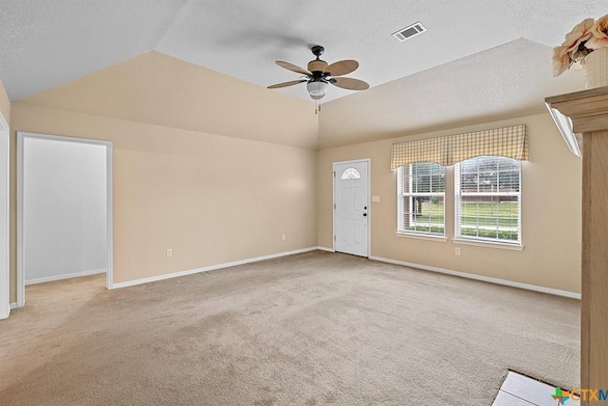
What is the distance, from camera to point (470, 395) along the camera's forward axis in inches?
79.1

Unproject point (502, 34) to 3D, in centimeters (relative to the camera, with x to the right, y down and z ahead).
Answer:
(193, -163, 283)

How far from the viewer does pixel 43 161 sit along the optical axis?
15.4 feet

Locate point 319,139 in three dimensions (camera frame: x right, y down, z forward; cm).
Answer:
(33, -139, 649)

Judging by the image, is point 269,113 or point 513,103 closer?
point 513,103

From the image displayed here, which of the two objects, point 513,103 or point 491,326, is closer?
point 491,326

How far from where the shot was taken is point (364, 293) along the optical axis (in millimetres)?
3995

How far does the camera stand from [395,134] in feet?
18.0

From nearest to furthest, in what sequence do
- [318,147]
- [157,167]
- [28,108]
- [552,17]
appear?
1. [552,17]
2. [28,108]
3. [157,167]
4. [318,147]

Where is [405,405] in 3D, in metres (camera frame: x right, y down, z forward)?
(0.65, 1.29, 1.93)

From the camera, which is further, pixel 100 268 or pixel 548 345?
pixel 100 268

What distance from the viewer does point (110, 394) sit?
206 centimetres

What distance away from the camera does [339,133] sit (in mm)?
6003

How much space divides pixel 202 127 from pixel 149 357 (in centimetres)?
353

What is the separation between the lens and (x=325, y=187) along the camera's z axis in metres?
6.94

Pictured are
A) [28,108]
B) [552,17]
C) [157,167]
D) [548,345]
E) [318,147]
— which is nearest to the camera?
[552,17]

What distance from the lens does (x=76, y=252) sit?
16.4 ft

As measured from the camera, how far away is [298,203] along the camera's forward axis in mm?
6704

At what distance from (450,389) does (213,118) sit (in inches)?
178

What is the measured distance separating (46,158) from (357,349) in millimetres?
5331

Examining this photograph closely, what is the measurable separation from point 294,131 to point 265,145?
65cm

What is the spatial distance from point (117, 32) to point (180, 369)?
2.73m

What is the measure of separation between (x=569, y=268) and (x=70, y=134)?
21.9ft
